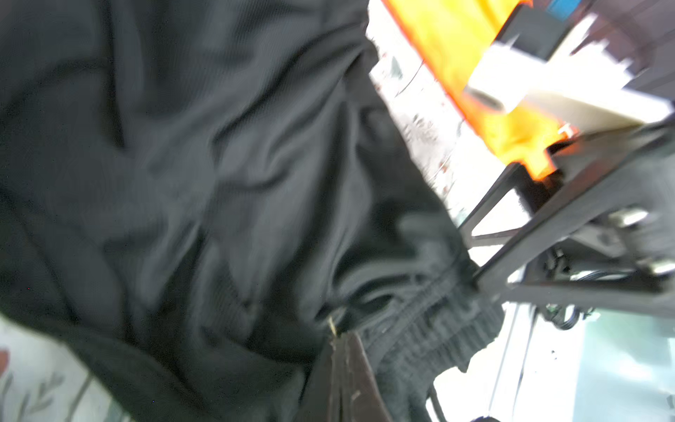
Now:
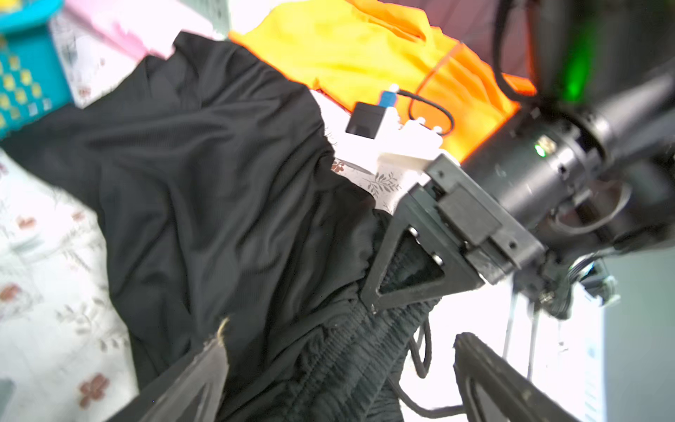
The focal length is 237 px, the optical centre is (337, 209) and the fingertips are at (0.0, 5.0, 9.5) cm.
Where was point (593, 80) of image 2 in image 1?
out of view
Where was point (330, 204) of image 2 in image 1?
[359, 129]
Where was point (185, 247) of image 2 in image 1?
[125, 103]
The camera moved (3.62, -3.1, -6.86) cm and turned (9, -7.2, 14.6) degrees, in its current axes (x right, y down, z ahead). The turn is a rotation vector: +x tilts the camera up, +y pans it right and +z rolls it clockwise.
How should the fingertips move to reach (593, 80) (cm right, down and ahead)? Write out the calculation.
In image 1: out of view, so can't triangulate
Depth ≈ 10.6 cm
Right of the camera ≈ 11.5 cm
Down from the camera ≈ -5.4 cm
Offset = (right, down, depth) - fingertips = (11.5, -5.4, 10.6) - (0.0, 5.0, 9.5) = (11.5, -10.4, 1.1) cm
Would the fingertips close on that exact spot? no
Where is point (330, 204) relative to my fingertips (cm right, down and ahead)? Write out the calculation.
In image 1: (359, 129)
Lens distortion: small, but non-square pixels can throw off triangulation
Depth ≈ 25.7 cm
Right of the camera = (x - centre x) · depth / focal length = (330 - 337) · 25.7 / 237 = -0.8 cm
Down from the camera = (y - centre y) · depth / focal length = (204 - 209) · 25.7 / 237 = -0.5 cm
Offset = (right, down, depth) - fingertips = (-0.8, -0.5, 25.7) - (0.0, 5.0, 9.5) = (-0.8, -5.5, 16.2) cm
Would the fingertips close on that exact spot? no
